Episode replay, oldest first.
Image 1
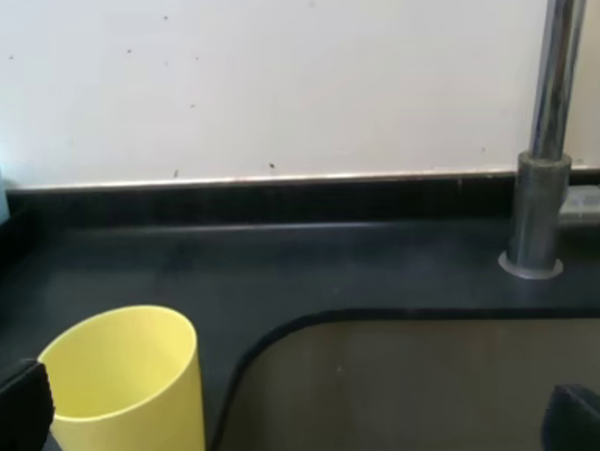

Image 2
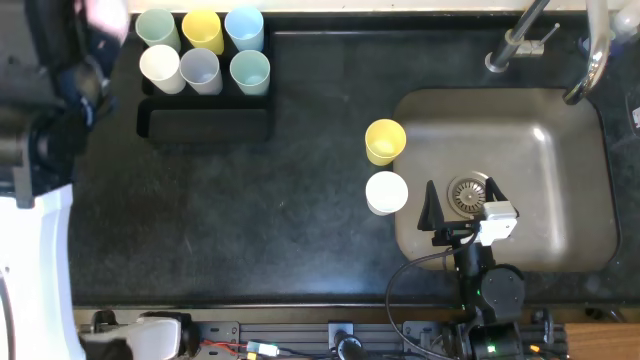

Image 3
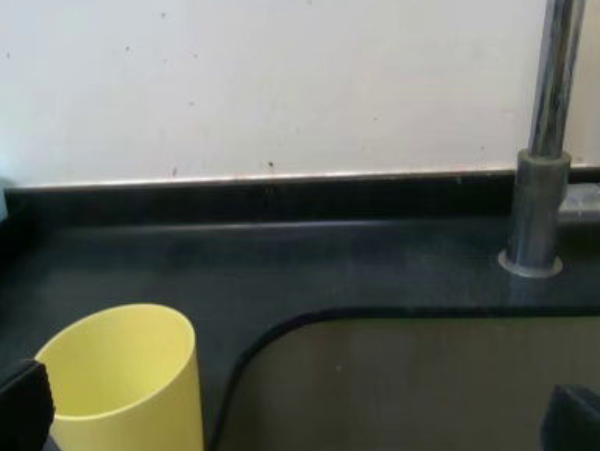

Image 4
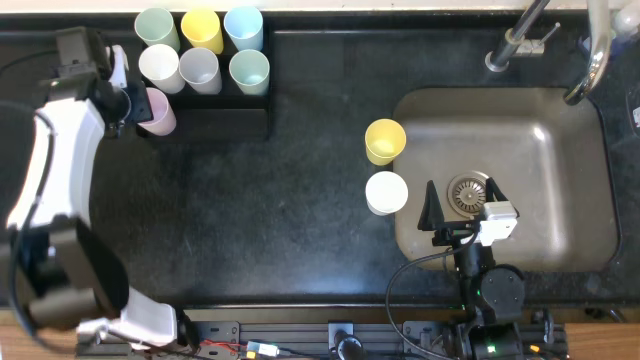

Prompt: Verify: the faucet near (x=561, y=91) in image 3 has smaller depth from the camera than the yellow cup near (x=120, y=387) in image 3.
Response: nope

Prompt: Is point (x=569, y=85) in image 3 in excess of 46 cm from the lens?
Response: nope

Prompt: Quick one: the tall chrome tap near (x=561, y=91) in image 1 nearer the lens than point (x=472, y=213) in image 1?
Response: yep

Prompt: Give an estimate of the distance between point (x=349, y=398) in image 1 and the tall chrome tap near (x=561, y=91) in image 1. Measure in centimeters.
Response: approximately 26.7 cm

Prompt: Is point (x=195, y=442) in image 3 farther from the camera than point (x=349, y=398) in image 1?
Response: nope

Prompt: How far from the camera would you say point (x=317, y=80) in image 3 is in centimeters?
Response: approximately 46.0 cm

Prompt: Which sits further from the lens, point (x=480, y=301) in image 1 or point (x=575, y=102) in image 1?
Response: point (x=575, y=102) in image 1

